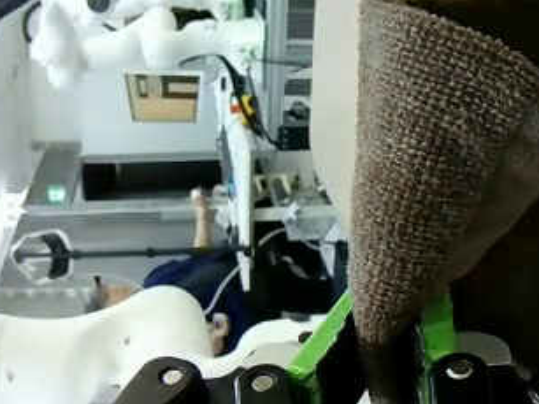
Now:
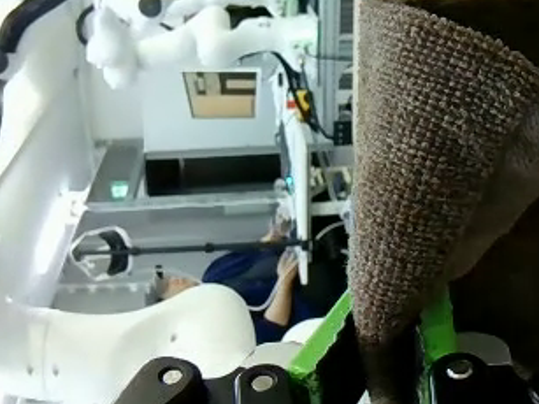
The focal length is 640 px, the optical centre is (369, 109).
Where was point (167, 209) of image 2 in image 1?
[104, 214]
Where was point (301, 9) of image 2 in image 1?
[247, 13]
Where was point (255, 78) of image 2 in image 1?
[198, 81]
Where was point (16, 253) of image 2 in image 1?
out of view
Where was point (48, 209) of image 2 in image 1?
out of view
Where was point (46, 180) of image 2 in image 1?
out of view
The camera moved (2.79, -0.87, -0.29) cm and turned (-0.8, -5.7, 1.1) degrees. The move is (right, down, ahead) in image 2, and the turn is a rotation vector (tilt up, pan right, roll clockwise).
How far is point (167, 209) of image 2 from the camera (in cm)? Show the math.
In image 1: (104, 214)
Lens distortion: too large to triangulate
Depth ≈ 480.4 cm
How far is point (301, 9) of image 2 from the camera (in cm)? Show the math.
In image 1: (247, 13)
Lens distortion: small
With the camera's turn undone = (247, 13) rotated by (0.8, 5.7, -1.1) degrees = (310, 7)
Disparity in x = 310 - 301 = 9 px, too small to triangulate
Depth ≈ 230.3 cm
